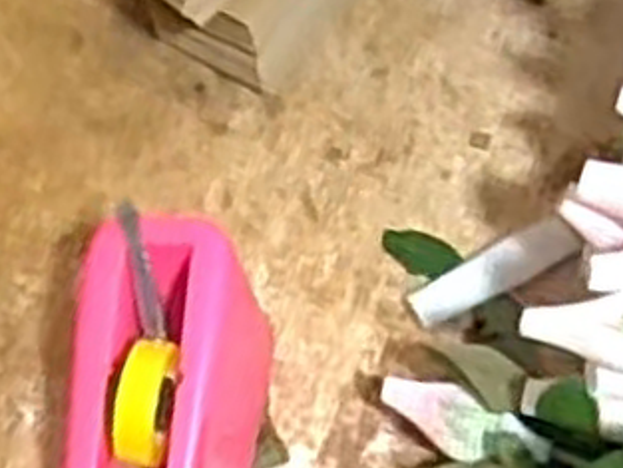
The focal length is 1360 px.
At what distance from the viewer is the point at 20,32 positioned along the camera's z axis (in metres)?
0.82

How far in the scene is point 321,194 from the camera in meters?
0.75

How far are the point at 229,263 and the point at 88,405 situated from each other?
3.44 inches

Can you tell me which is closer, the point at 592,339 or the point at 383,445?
the point at 592,339

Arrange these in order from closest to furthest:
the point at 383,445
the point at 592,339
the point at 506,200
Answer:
the point at 592,339
the point at 383,445
the point at 506,200

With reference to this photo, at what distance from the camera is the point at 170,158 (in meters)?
0.77

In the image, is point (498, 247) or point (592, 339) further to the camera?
point (498, 247)

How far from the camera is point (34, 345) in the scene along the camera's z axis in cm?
71.8

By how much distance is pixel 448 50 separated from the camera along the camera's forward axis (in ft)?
2.59

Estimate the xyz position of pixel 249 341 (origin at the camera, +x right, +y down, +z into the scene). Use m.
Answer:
(-0.029, 0.051, 0.660)

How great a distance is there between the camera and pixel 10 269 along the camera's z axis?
74.4 cm

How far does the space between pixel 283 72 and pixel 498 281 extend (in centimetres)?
18.8

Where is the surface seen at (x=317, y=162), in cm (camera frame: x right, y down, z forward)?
(0.3, -4.0, 76.4)

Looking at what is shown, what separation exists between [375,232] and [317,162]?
5.6 cm

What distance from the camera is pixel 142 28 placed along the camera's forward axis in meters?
0.82

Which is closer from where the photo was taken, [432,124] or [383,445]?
[383,445]

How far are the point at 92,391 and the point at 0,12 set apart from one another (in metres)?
0.32

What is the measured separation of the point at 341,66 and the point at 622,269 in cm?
27.9

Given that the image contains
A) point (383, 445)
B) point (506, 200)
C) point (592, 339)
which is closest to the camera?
point (592, 339)

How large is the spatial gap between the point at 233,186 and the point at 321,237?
6.0 cm

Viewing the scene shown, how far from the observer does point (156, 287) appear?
62.1 centimetres

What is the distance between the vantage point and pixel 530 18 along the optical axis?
31.67 inches

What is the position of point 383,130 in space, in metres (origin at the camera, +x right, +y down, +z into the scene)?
(0.040, -0.058, 0.768)
